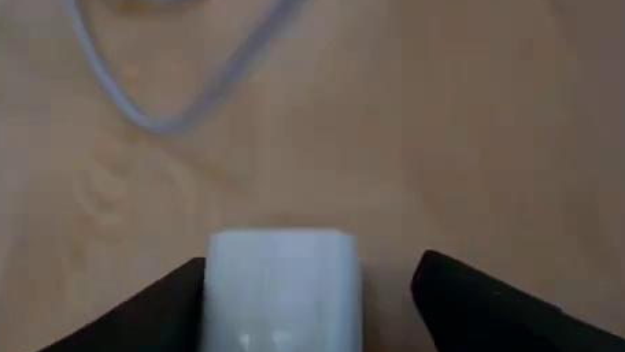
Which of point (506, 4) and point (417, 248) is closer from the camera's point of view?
point (417, 248)

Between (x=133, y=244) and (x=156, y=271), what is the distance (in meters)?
0.013

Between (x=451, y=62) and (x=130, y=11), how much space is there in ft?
0.402

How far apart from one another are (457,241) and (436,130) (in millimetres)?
32

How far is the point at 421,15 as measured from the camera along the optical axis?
0.143 meters

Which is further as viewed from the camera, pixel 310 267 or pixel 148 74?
pixel 148 74

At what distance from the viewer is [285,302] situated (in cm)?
8.7

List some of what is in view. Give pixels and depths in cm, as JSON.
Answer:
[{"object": "small white cube adapter", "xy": [283, 312], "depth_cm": 8.6}]

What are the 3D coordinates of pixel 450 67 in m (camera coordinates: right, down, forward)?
(0.039, -0.031, 0.133)

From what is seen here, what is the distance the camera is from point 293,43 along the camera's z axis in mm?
149

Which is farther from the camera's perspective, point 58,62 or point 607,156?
point 58,62

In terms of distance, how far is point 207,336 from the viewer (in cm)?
8.6

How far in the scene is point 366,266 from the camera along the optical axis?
0.375 ft

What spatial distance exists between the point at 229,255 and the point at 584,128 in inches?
3.71

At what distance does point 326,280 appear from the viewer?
90 millimetres

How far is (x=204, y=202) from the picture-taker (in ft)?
0.430

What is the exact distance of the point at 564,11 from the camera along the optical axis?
13.3cm

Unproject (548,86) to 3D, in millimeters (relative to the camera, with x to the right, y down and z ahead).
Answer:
(63, -24, 125)
